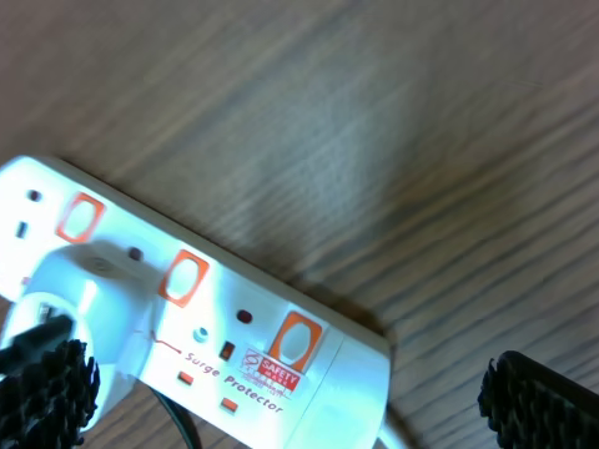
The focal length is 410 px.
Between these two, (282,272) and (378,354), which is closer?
(378,354)

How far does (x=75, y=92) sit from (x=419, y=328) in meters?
0.199

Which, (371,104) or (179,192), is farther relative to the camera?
(179,192)

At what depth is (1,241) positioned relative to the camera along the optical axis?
18.4 centimetres

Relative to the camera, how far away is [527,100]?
0.162 meters

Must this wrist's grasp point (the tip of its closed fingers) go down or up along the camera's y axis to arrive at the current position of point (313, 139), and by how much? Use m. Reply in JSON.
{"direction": "up", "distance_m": 0.072}

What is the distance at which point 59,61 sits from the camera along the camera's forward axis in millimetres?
198

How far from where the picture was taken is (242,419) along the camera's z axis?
0.174m

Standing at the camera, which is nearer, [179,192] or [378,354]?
[378,354]

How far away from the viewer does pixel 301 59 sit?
0.576 ft

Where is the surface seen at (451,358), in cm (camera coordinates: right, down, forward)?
(6.7, 6.0, 17.9)

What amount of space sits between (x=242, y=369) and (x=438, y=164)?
0.119 m

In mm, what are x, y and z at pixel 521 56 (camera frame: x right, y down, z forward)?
(89, -67, 160)

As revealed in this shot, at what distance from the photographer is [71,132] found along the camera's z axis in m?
0.201

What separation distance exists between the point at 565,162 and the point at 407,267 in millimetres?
76

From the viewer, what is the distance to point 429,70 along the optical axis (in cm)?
16.7

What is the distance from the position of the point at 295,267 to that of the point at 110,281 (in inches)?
3.06

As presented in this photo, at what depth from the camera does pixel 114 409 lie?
0.711 feet

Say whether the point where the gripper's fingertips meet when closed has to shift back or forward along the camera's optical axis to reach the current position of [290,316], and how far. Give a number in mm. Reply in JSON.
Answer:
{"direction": "forward", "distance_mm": 73}

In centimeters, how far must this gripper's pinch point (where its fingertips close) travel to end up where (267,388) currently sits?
8.2

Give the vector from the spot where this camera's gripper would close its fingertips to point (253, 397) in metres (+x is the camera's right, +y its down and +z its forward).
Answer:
(-0.019, 0.038, 0.076)

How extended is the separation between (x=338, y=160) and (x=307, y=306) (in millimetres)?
65

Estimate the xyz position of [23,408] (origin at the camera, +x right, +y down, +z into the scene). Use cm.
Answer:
(-4.8, 3.2, 7.0)

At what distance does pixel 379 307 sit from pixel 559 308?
0.245 ft

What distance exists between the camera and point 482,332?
0.176 metres
